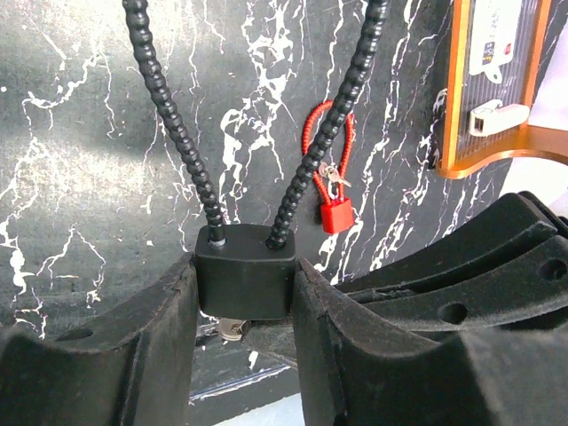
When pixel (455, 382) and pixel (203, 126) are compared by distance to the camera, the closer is pixel (455, 382).
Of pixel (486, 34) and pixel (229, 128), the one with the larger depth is pixel (486, 34).
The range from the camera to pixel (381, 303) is 15.0cm.
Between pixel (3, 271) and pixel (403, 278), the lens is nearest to pixel (403, 278).
